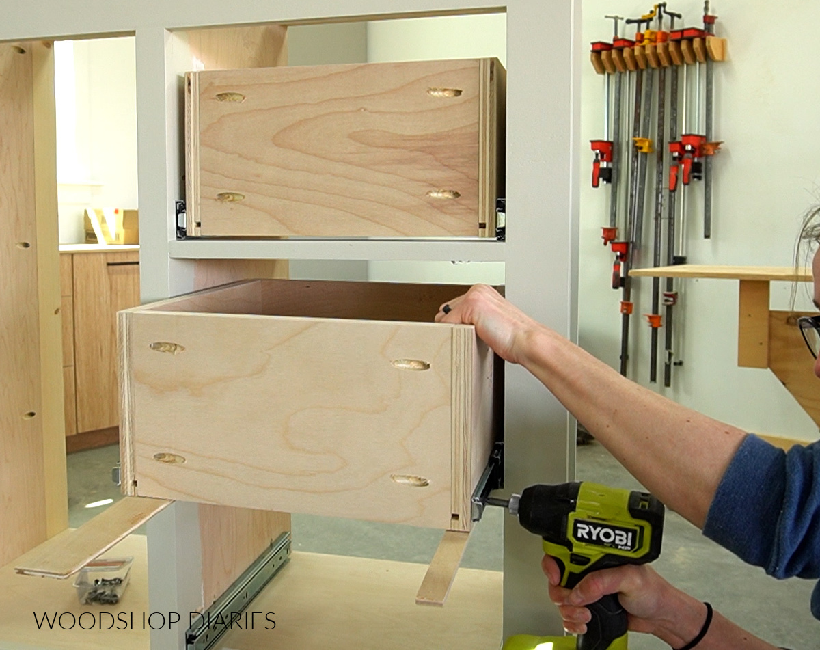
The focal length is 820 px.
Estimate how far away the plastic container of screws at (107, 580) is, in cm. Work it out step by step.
Edges: (74, 581), (128, 581)
Physical span ≈ 10.8 cm
Span in pixels = 128 − 74 = 54 px
Depth = focal length × physical span / span in pixels = 820 × 10.8 / 54 = 164.0 cm
